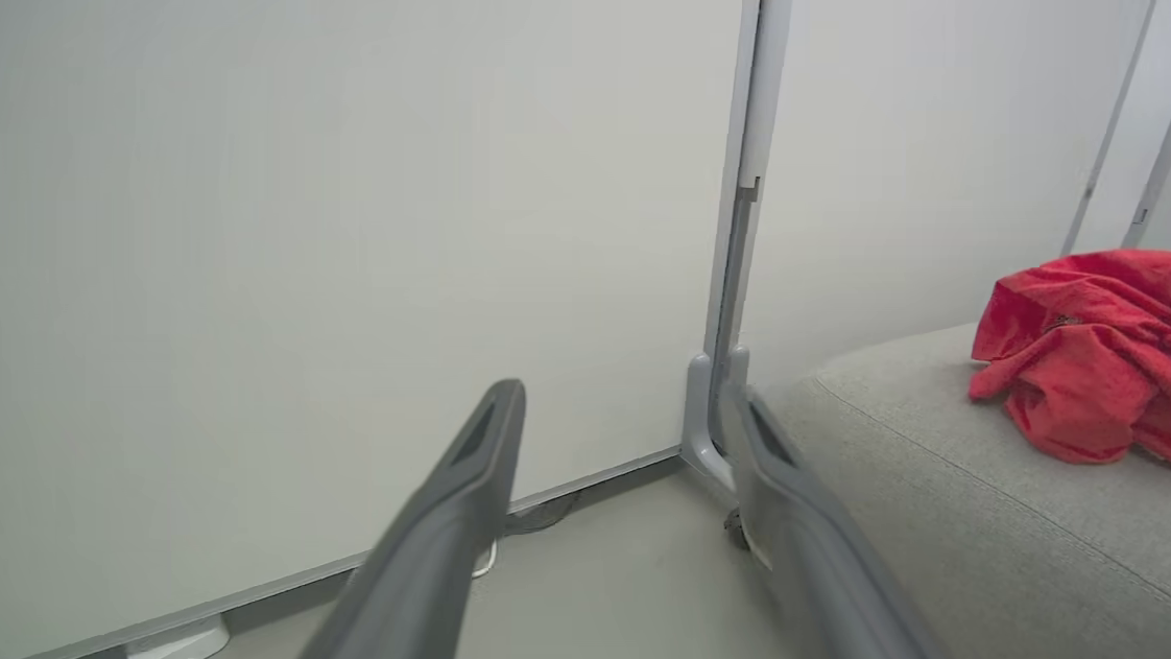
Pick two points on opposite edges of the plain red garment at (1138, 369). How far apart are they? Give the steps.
True size ≈ 14.5 cm
Endpoints: (1128, 449), (1155, 251)
Size in the image = √((1155 - 1128)² + (449 - 251)²) = 200 px
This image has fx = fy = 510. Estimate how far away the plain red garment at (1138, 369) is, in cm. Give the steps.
Depth = focal length × true size / size in the image = 510 × 14.5 / 200 = 37.0 cm
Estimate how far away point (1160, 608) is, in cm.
28.7
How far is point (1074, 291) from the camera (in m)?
0.372
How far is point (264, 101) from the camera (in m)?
0.408
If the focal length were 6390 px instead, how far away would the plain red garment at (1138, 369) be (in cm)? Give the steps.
Depth = focal length × true size / size in the image = 6390 × 14.5 / 200 = 463.3 cm
